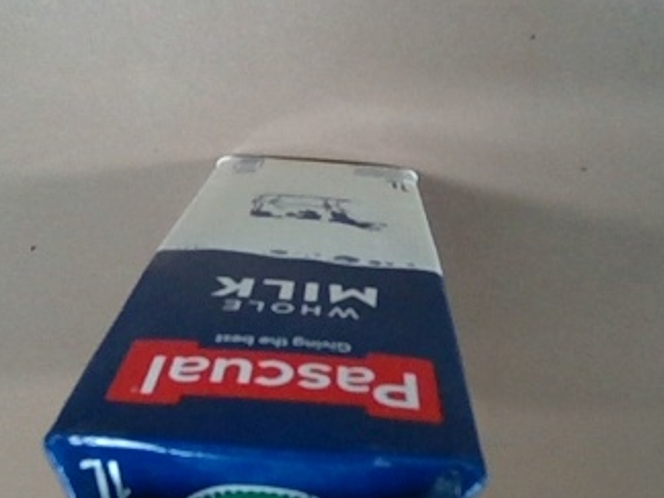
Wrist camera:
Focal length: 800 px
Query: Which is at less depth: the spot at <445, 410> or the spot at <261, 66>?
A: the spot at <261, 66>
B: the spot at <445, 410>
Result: B
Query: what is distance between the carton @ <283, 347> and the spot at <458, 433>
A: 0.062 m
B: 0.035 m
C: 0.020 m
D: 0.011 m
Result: B
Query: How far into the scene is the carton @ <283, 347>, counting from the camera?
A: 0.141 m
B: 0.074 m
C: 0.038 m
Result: A
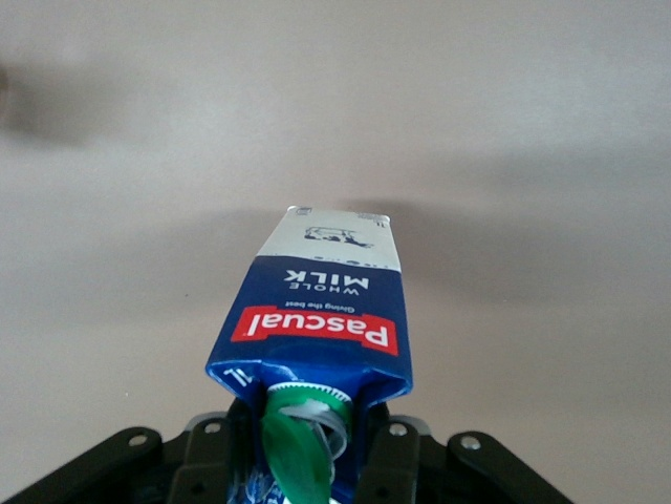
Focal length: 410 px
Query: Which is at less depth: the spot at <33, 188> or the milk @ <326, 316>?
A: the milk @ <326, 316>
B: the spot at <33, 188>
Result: A
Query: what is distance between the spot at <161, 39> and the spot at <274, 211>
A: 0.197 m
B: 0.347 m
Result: A
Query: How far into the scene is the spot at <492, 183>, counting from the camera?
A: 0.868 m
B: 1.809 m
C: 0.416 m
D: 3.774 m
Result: C
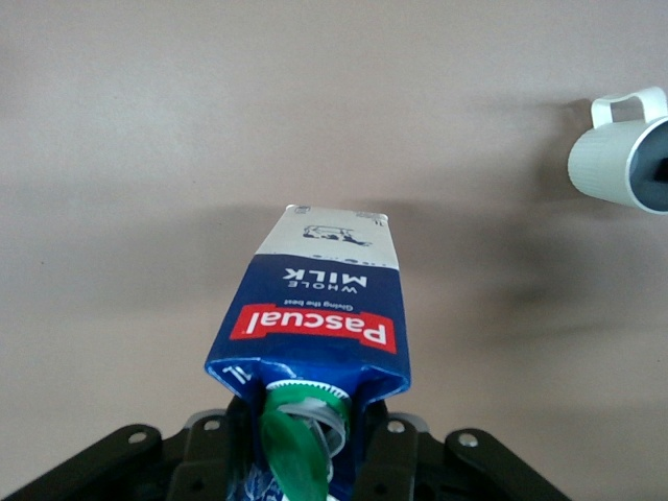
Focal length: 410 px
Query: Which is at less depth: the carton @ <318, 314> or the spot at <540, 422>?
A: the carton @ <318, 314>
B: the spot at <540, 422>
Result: A
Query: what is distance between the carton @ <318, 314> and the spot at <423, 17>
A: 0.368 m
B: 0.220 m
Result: A
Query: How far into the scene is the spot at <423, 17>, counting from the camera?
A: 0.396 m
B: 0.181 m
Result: A
